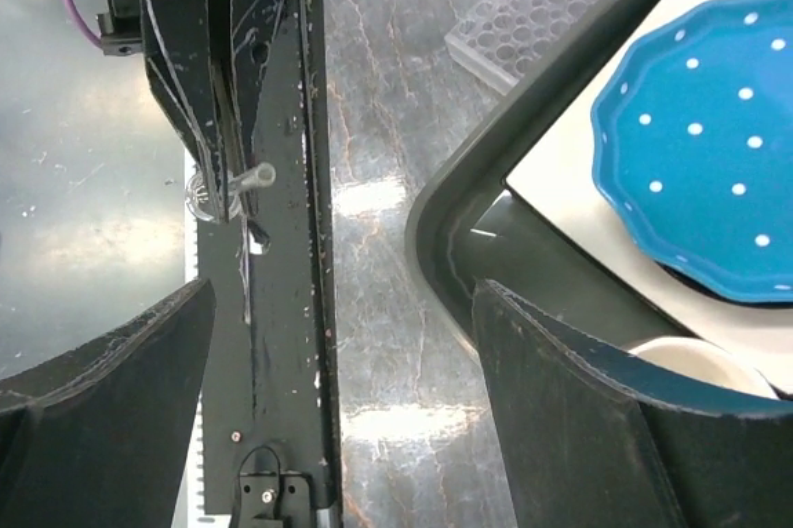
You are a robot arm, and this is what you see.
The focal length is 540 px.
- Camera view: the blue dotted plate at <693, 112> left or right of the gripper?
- Right
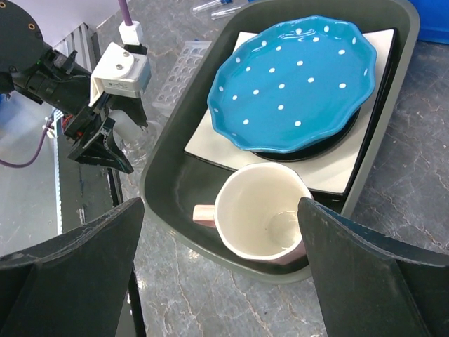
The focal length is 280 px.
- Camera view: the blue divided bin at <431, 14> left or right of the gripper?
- Right
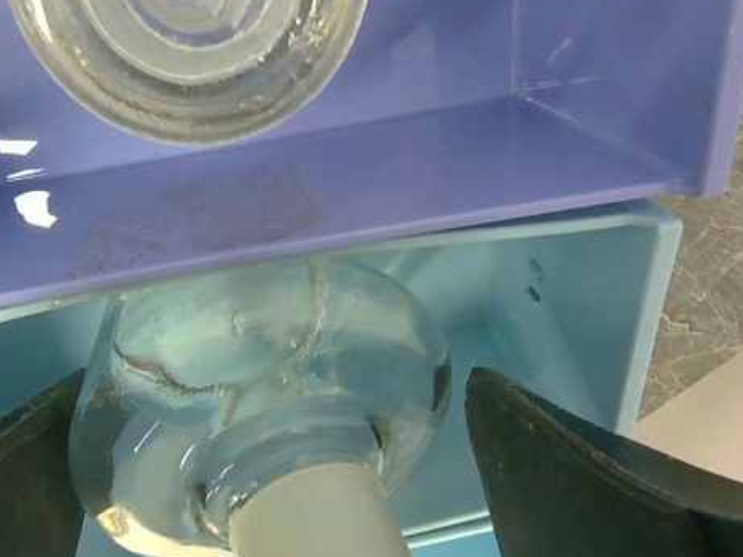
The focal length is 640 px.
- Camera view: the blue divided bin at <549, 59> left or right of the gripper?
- Right
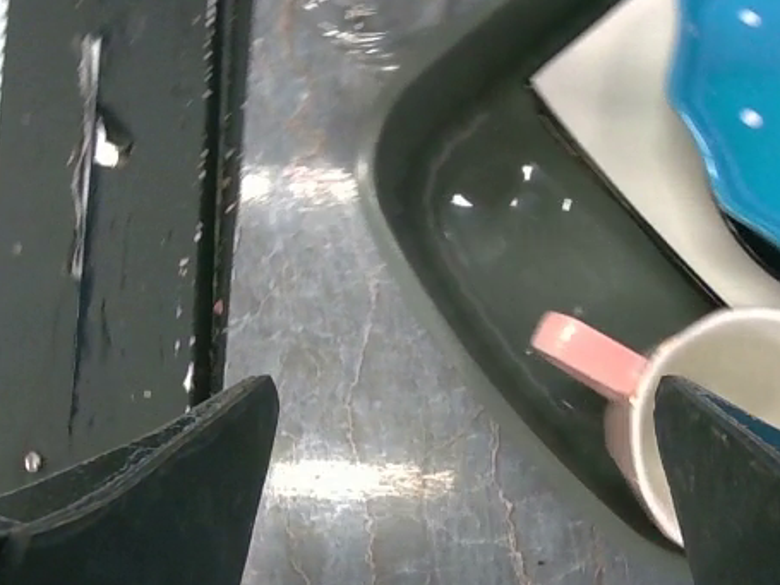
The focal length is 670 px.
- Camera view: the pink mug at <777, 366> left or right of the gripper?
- Right
